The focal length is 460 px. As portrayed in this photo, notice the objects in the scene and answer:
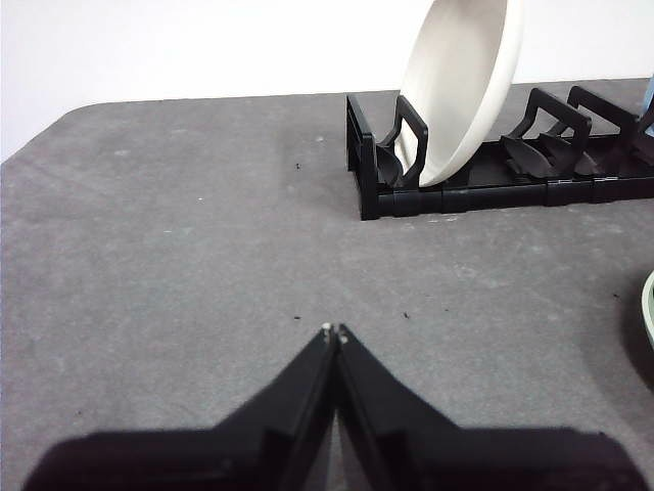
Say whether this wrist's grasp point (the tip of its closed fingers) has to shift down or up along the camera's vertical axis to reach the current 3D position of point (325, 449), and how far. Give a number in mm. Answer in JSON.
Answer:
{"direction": "down", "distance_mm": 20}

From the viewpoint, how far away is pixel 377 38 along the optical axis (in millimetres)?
711

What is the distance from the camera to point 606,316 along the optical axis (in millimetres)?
309

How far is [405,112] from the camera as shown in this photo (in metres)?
0.445

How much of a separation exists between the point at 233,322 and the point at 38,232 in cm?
22.6

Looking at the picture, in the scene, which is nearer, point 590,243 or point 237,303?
point 237,303

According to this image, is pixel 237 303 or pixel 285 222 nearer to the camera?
pixel 237 303

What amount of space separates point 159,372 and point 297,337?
3.33 inches

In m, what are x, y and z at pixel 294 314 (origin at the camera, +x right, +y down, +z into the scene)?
(-0.027, 0.047, 0.317)

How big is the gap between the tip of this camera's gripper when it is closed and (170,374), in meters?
0.187

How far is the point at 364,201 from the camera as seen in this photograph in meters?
0.411

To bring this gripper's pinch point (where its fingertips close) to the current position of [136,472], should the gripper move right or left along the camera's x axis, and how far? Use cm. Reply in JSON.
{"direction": "left", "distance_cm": 2.3}

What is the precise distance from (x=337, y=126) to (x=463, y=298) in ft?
1.180

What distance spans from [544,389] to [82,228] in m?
0.385

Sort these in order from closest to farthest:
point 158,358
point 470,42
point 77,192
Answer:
point 158,358 < point 470,42 < point 77,192

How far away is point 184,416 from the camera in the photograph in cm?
25.2

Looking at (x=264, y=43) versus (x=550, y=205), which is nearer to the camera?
(x=550, y=205)

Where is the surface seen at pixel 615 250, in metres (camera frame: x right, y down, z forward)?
(0.223, 0.003, 0.371)

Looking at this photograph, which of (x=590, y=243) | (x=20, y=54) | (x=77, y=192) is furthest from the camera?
(x=20, y=54)

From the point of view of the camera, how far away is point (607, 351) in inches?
11.16

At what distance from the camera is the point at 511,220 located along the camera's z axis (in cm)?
41.2

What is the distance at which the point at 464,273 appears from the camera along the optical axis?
350 mm

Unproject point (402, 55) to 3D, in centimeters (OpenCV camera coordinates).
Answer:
(10.6, -29.9, 73.0)

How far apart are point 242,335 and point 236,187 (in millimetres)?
214

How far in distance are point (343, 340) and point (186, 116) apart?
24.51 inches

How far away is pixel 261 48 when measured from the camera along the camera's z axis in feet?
2.304

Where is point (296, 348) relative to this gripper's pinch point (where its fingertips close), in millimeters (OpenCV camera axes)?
(-25, 35, 168)
